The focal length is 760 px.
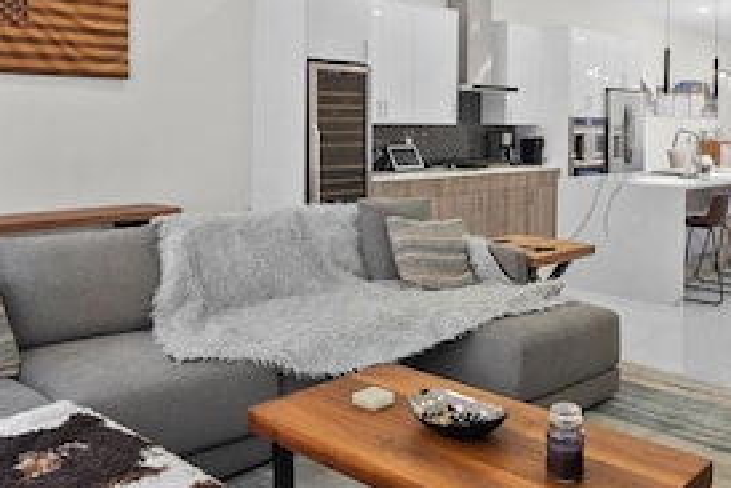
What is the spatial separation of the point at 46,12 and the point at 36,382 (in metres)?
2.78

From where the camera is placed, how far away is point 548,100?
25.4 feet

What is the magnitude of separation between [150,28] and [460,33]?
300 centimetres

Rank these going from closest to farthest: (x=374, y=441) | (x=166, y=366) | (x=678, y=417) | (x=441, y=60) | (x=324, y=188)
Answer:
(x=374, y=441), (x=166, y=366), (x=678, y=417), (x=324, y=188), (x=441, y=60)

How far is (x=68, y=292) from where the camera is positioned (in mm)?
3156

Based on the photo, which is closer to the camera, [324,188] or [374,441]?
[374,441]

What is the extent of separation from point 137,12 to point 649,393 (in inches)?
154

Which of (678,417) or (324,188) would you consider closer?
(678,417)

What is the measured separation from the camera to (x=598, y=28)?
8.98 metres

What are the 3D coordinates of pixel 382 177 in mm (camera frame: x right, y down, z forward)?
(167, -571, 6295)

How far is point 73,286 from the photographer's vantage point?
125 inches

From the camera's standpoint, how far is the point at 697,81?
36.0 ft

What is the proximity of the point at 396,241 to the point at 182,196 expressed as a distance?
208 centimetres

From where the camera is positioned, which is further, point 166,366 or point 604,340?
point 604,340

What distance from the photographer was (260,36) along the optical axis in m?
5.67

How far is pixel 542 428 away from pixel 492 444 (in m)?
0.20

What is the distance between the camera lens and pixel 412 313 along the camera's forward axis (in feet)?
11.3

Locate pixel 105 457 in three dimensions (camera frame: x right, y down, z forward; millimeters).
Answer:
(-615, 502, 2034)

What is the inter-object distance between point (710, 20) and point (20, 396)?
9.97 metres

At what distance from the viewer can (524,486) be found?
1.89 metres

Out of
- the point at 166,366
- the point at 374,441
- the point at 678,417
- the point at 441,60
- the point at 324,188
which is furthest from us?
the point at 441,60

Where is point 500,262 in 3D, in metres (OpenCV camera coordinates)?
(0.74, 0.09, 4.07)

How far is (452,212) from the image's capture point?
22.0 feet
